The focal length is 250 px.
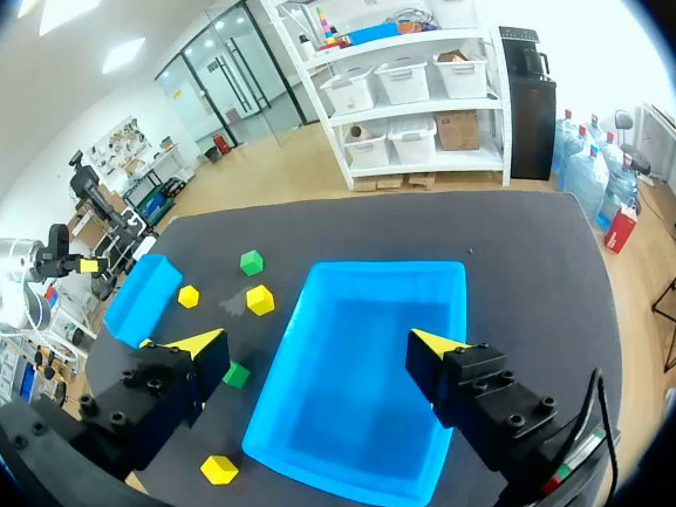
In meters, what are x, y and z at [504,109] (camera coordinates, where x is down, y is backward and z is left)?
(-0.740, -0.909, -0.878)

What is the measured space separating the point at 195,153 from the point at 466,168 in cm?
479.2

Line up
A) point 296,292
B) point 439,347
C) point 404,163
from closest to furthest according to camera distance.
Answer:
point 439,347 → point 296,292 → point 404,163

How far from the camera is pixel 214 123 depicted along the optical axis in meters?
3.536

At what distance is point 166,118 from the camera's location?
131.47 inches

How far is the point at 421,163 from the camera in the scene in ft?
4.581

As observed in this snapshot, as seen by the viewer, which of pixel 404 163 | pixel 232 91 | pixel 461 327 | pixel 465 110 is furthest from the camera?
pixel 232 91

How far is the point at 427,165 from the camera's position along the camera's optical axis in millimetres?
1382

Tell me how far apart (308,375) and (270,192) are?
219.4 centimetres

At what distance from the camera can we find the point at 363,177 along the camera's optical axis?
5.593 ft

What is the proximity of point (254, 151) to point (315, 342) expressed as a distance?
12.057 ft

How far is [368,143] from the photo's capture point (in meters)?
1.397

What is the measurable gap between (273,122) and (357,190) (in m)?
2.483

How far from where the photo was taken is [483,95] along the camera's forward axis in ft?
3.050

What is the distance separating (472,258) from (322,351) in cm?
22.8

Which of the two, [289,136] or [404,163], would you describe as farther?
[289,136]

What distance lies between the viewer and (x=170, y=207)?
11.092 ft

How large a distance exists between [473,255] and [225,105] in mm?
4305

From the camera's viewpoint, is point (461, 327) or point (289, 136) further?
point (289, 136)

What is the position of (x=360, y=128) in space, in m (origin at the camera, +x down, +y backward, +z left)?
(-0.744, -1.337, -0.138)

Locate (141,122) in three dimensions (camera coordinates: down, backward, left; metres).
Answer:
(-2.354, -2.912, 3.510)

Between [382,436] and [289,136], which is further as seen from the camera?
[289,136]

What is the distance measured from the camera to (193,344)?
0.269 feet
